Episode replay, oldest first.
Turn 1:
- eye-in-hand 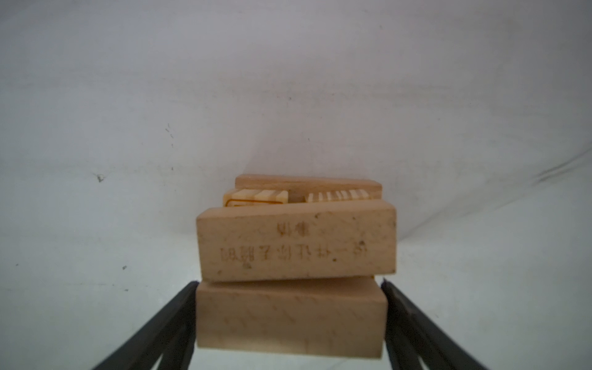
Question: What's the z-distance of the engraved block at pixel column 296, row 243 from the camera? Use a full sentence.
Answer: The distance between the camera and the engraved block at pixel column 296, row 243 comes out to 79 millimetres.

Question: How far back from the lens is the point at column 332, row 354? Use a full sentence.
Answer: Along the camera's viewing axis, the point at column 332, row 354 is 84 millimetres out.

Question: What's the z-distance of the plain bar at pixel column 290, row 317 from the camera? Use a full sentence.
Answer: As far as I can tell, the plain bar at pixel column 290, row 317 is 82 millimetres from the camera.

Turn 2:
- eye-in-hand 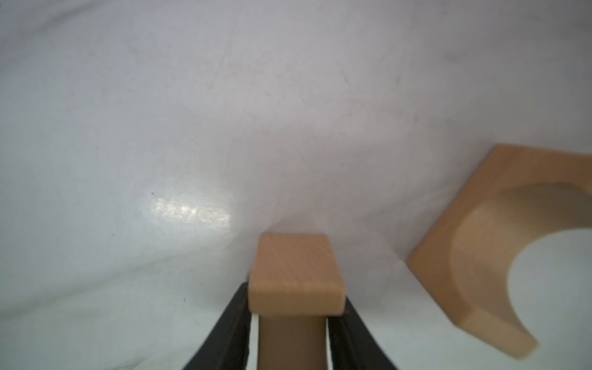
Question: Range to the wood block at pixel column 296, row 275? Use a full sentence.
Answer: The wood block at pixel column 296, row 275 sits 67 millimetres from the camera.

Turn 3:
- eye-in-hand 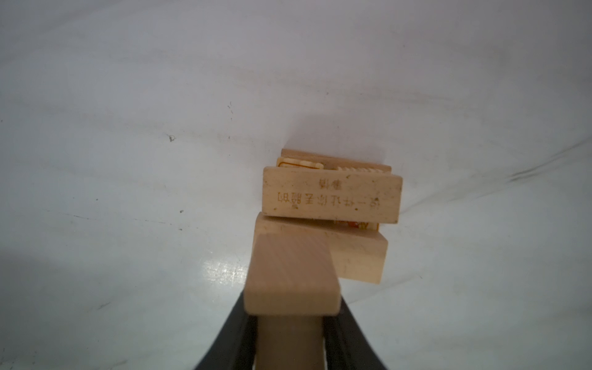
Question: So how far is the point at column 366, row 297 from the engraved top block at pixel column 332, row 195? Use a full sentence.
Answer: Measured point to point, the point at column 366, row 297 and the engraved top block at pixel column 332, row 195 are 106 millimetres apart.

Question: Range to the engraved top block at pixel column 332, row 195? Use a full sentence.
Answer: As far as I can tell, the engraved top block at pixel column 332, row 195 is 113 millimetres from the camera.

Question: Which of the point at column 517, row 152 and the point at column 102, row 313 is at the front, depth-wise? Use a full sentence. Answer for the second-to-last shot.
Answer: Between the point at column 517, row 152 and the point at column 102, row 313, the one more in the foreground is the point at column 517, row 152.

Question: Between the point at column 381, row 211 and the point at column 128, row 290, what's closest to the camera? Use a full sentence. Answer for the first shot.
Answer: Looking at the point at column 381, row 211 and the point at column 128, row 290, the camera sits closer to the point at column 381, row 211.

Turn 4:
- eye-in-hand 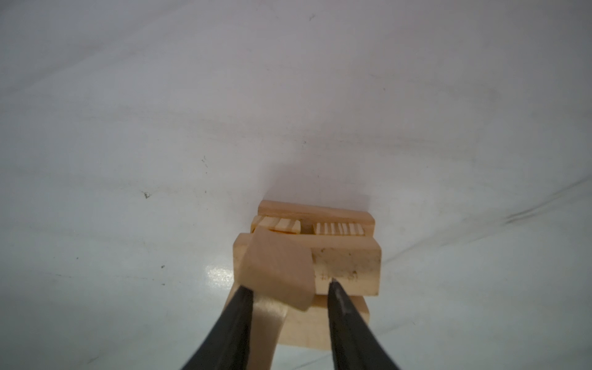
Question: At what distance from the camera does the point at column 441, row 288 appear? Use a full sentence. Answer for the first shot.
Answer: Relative to the camera, the point at column 441, row 288 sits at a depth of 126 millimetres.

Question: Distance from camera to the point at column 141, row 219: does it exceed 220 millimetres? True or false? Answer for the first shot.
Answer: False.

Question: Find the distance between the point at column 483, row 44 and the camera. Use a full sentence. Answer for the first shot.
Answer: In camera coordinates, the point at column 483, row 44 has a depth of 110 millimetres.

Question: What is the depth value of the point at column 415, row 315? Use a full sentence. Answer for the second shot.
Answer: The point at column 415, row 315 sits 101 millimetres from the camera.

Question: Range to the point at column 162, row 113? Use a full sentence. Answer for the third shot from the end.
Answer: The point at column 162, row 113 is at a depth of 78 millimetres.

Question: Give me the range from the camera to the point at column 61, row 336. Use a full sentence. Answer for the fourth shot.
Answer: Measured from the camera, the point at column 61, row 336 is 171 millimetres away.

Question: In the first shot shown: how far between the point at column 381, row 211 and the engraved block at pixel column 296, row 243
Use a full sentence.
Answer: distance from the point at column 381, row 211 to the engraved block at pixel column 296, row 243 is roughly 33 millimetres

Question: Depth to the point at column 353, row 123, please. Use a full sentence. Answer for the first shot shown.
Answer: The estimated depth of the point at column 353, row 123 from the camera is 115 millimetres.

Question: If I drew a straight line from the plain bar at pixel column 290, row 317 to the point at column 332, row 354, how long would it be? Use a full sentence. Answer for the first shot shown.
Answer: In the real scene, the plain bar at pixel column 290, row 317 and the point at column 332, row 354 are separated by 23 millimetres, point to point.

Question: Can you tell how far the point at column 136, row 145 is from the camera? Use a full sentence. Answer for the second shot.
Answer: The camera is separated from the point at column 136, row 145 by 81 millimetres.

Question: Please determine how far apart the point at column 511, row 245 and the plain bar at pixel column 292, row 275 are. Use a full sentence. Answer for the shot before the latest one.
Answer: The Euclidean distance from the point at column 511, row 245 to the plain bar at pixel column 292, row 275 measures 192 millimetres.

